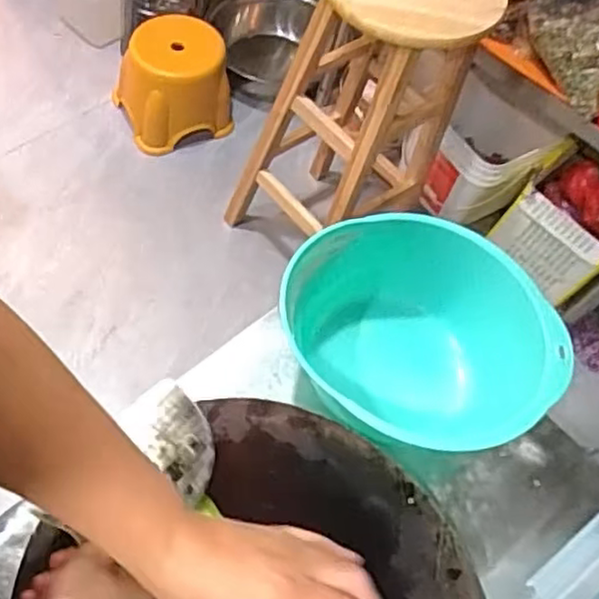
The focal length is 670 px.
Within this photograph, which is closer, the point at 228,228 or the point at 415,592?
the point at 415,592

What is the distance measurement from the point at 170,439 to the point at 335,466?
14.2 cm

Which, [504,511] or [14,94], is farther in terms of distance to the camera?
[14,94]

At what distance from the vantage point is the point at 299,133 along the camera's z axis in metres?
1.44

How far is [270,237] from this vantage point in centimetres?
156.5

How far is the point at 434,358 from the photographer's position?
2.175 feet

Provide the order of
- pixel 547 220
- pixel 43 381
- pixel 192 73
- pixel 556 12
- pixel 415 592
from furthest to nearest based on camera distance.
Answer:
pixel 192 73, pixel 547 220, pixel 556 12, pixel 415 592, pixel 43 381

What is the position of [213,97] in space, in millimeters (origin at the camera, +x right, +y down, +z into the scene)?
(-212, -489, 1572)

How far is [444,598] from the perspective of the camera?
55.6 centimetres

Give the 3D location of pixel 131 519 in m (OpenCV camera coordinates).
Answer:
(-0.097, 0.123, 0.380)

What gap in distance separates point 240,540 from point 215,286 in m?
1.08

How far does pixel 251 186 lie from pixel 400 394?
872 mm

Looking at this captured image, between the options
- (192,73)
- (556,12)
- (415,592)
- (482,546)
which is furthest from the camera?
(192,73)

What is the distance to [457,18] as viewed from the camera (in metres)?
1.01

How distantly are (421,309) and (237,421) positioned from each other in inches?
8.61

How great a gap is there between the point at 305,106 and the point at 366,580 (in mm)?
953

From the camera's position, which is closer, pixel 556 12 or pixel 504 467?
pixel 504 467

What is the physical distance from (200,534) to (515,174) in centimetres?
114.4

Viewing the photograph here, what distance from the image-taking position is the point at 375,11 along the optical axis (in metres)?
0.97

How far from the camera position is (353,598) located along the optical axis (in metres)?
0.41

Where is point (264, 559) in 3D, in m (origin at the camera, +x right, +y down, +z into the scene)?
(-0.024, 0.146, 0.400)

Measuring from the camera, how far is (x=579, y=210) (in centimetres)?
142.7

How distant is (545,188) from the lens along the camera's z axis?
1.46 metres
